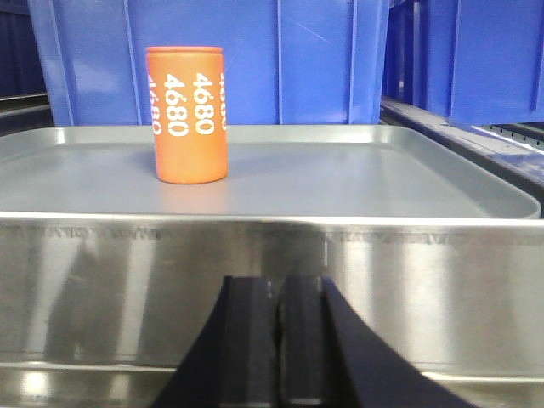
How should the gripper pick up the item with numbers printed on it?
Gently, by its sides
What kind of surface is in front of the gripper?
A smooth grey surface with metal edging
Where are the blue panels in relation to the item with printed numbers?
The blue panels are behind the orange cylinder.
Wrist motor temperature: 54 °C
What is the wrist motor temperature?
The wrist motor temperature is 54 °C.
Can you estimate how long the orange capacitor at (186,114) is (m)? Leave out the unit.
0.079
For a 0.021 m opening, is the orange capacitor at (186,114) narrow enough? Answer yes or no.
No
